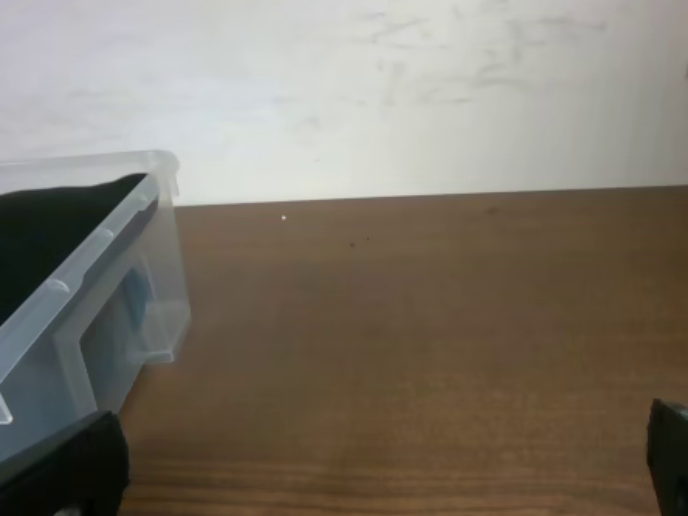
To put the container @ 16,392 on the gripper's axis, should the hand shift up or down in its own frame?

It's down.

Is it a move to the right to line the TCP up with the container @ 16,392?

no

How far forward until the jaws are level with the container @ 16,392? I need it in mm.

Estimated 87 mm.

